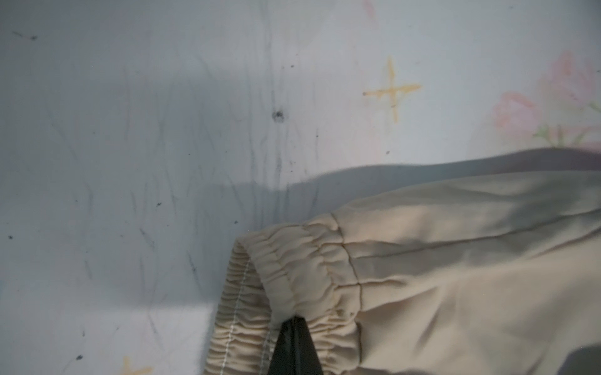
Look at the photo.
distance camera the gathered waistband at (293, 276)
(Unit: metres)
~0.090 m.

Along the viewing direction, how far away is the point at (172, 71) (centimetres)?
~10.4 cm.

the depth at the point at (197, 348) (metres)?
~0.111 m.

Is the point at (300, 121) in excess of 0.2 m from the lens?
No.

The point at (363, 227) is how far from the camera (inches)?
~4.1 in.

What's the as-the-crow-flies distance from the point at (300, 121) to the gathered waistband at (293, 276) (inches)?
~2.8 in.

